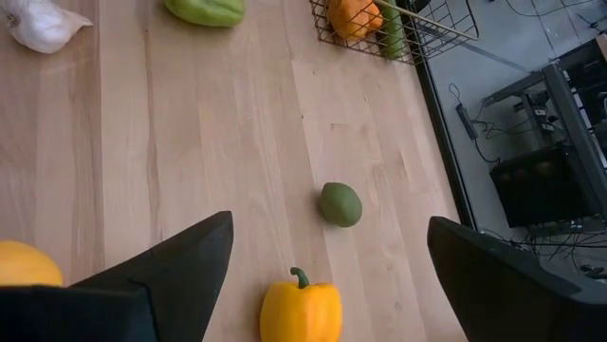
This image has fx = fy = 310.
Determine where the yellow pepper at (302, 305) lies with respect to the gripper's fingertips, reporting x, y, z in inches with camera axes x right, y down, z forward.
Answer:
(-0.6, 4.0, 6.6)
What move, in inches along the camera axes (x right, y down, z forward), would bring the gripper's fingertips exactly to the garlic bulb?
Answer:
(-9.2, -5.7, 5.9)
